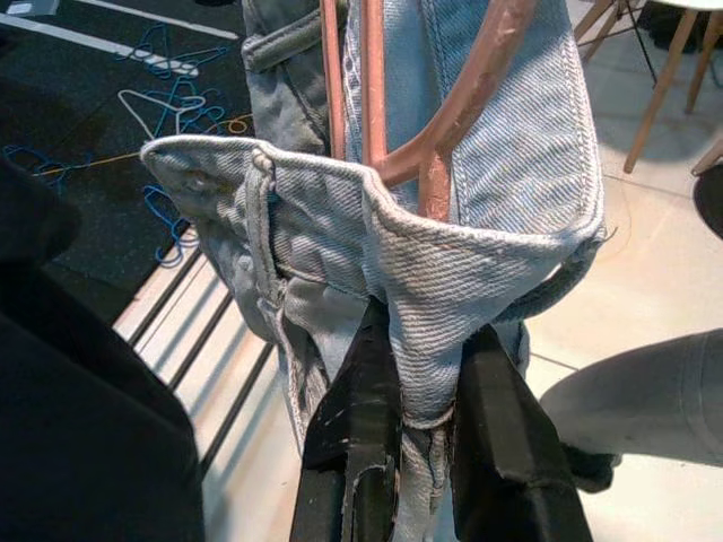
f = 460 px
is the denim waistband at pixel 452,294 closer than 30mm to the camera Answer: No
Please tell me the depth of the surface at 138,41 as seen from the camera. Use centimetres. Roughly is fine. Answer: Approximately 134cm
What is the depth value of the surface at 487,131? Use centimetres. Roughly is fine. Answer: Approximately 9cm
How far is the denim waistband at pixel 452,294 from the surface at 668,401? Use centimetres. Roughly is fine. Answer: Approximately 38cm
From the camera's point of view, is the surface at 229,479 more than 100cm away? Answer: No
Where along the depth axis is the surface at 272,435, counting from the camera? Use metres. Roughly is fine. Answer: Approximately 0.81m
